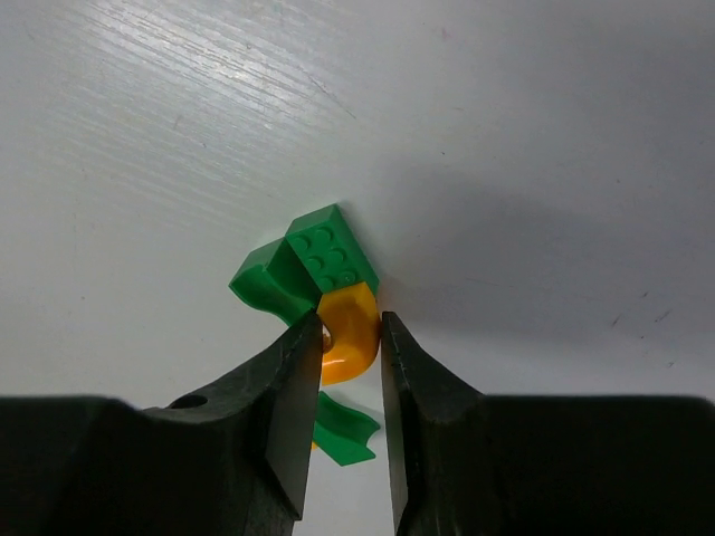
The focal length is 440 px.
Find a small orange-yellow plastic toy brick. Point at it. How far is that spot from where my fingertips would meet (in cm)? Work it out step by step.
Where the fingertips would meet: at (350, 320), depth ≈ 14.9 cm
Small orange-yellow plastic toy brick: at (349, 313), depth ≈ 13.7 cm
Forward = object depth − fingertip depth = 13.7 − 14.9 = -1.2 cm
Right of the fingertips ≈ 0.0 cm
Down from the fingertips ≈ -0.4 cm
Total distance = √(forward² + right² + down²) = √((-1.2)² + 0.0² + (-0.4)²) = 1.3 cm
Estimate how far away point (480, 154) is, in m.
0.117
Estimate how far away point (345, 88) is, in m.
0.113
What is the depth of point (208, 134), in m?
0.126
